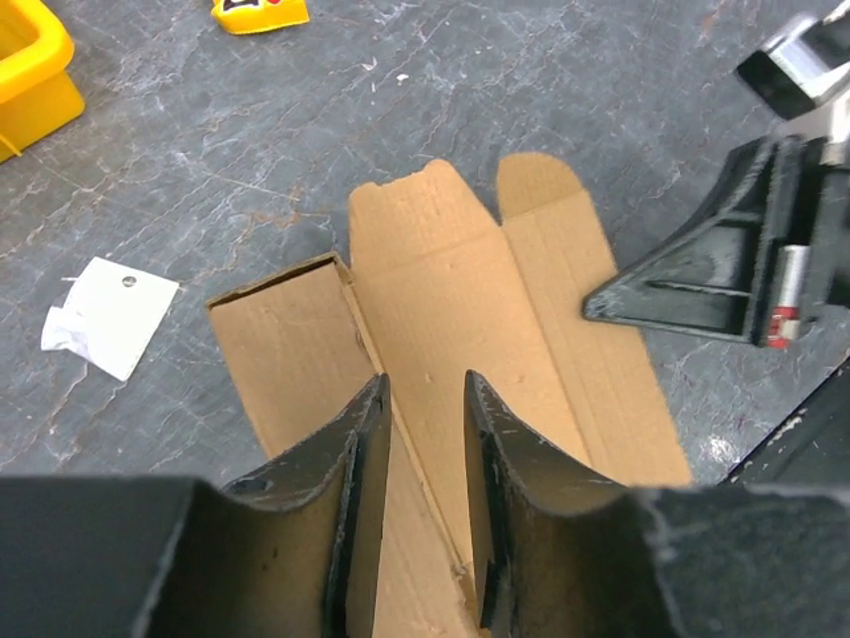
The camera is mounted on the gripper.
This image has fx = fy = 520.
### To bring the small white packet to the cardboard seen at (446, 293), should the robot move it toward the left or the right side of the image?
right

### Is the width of the small white packet smaller than 0.091 m? Answer yes or no.
yes

